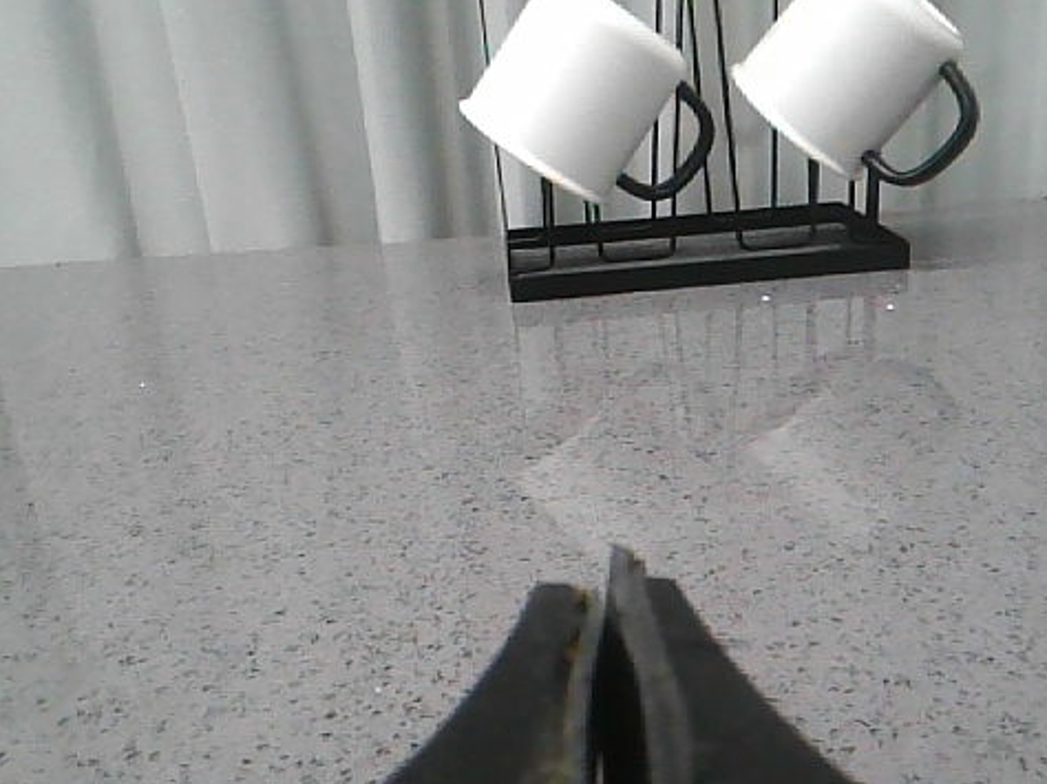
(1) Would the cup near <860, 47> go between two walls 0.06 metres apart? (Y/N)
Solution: N.
